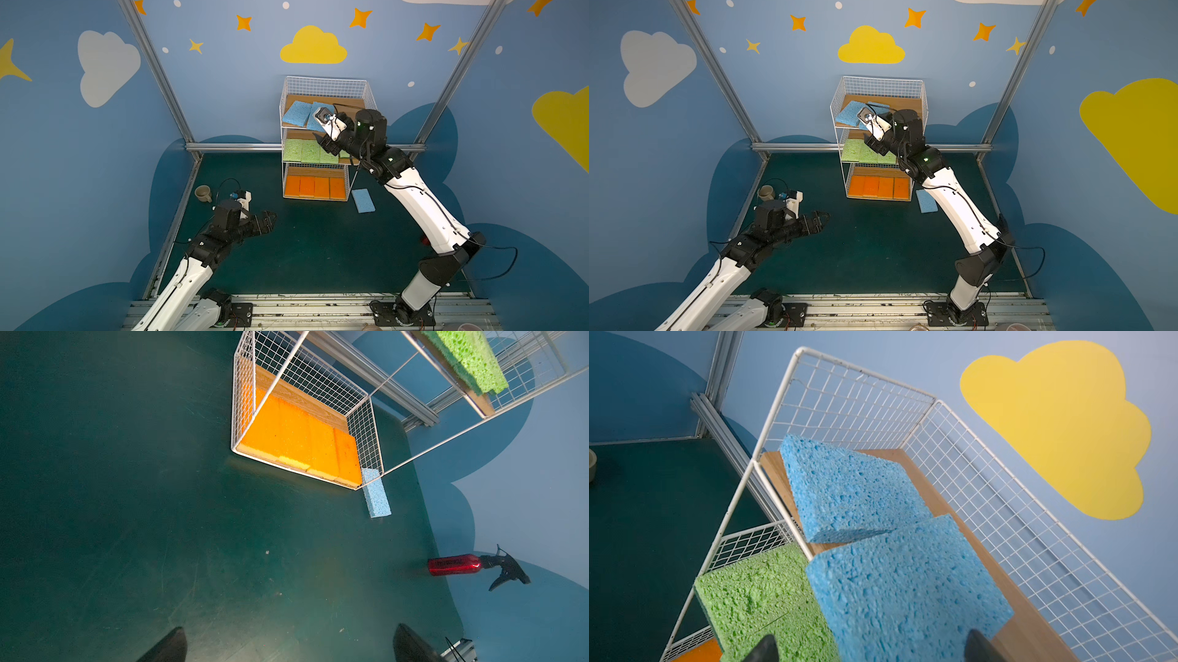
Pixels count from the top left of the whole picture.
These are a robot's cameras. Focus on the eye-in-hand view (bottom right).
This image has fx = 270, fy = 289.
**Question:** Verify: TCP axis passes within 0.01 meters of the blue sponge at [904, 605].
**Answer:** Nope.

**Question:** How much more forward travel do the fingers need to be level with the blue sponge at [904, 605]? Use a full sentence.
**Answer:** Along the tool axis, the blue sponge at [904, 605] sits beyond the tool tip by 0.037 meters.

